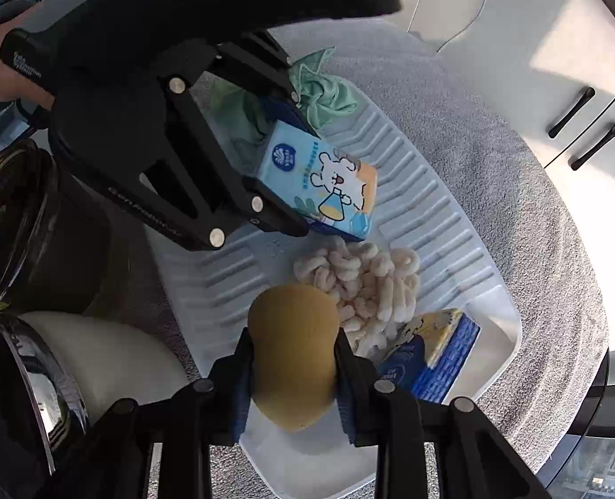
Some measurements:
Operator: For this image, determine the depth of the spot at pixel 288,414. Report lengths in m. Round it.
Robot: Approx. 0.08 m.
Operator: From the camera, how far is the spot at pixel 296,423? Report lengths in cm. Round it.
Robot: Approx. 8 cm.
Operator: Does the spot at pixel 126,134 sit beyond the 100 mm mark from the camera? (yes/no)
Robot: No.
